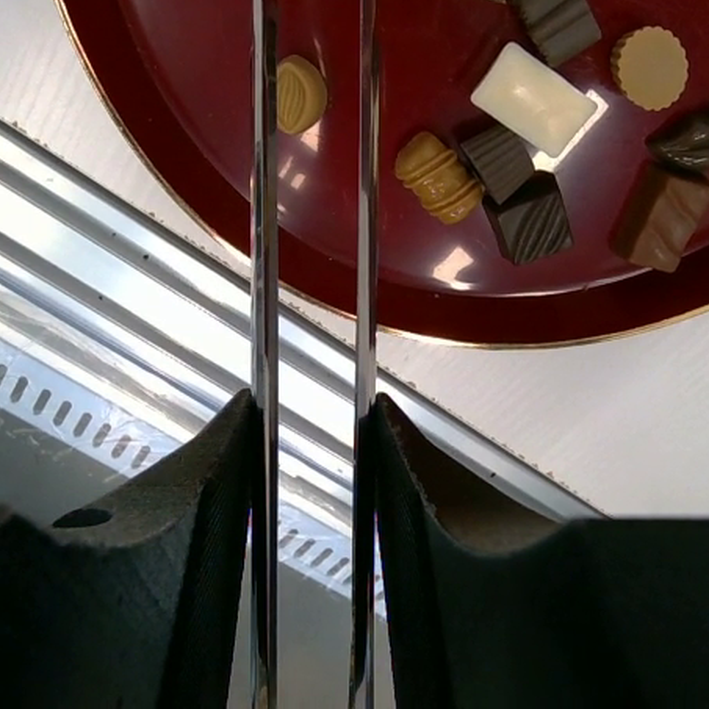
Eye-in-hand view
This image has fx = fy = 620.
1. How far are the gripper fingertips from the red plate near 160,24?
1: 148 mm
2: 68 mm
1
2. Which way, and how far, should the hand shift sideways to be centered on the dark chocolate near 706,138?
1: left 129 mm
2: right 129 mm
2
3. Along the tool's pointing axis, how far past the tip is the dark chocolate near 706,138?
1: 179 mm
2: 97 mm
2
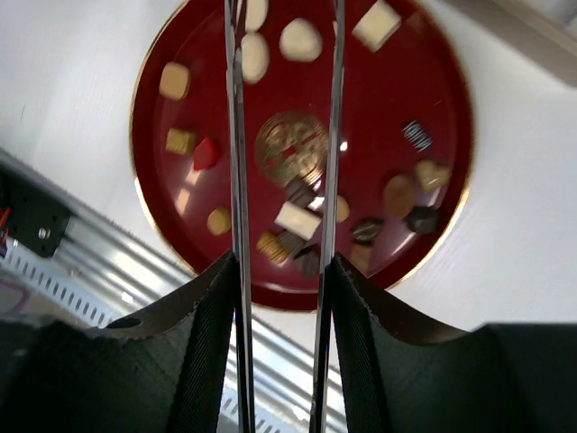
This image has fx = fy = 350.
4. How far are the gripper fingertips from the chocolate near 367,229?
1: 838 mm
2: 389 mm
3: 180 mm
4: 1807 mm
3
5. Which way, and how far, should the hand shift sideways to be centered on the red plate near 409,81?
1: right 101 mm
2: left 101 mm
1
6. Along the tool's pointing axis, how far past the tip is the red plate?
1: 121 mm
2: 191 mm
2
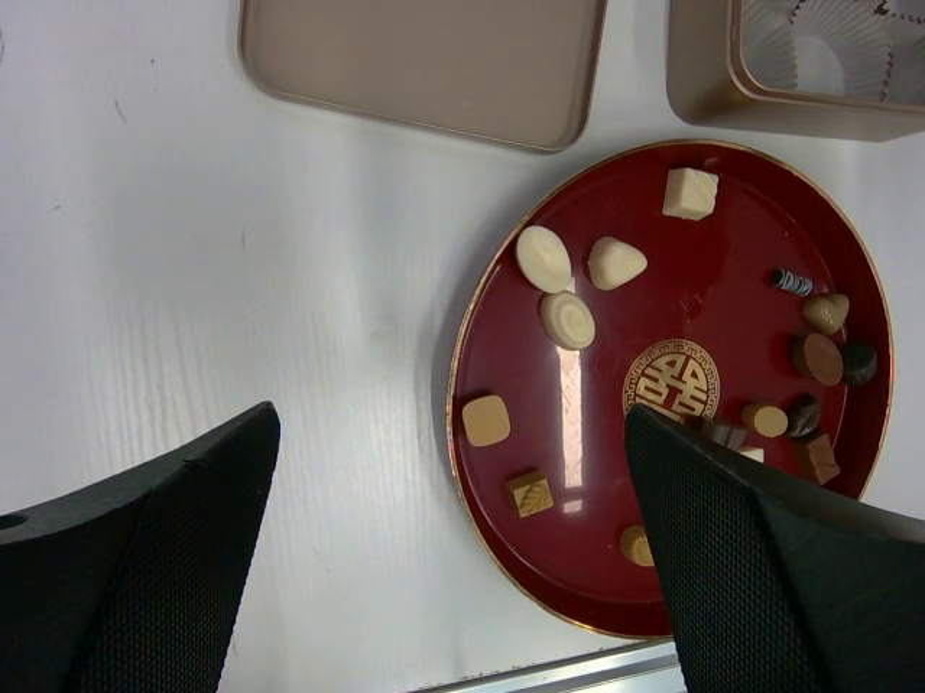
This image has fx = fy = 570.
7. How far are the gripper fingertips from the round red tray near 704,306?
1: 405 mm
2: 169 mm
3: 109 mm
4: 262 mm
4
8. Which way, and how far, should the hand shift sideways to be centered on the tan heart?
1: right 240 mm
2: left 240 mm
1
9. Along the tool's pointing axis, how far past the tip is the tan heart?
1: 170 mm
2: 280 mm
1
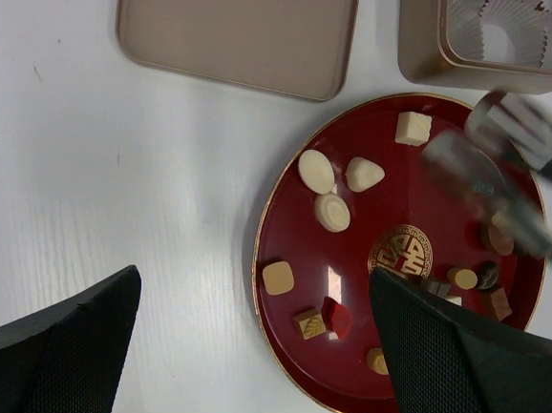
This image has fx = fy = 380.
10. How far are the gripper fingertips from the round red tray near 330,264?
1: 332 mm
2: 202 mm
2
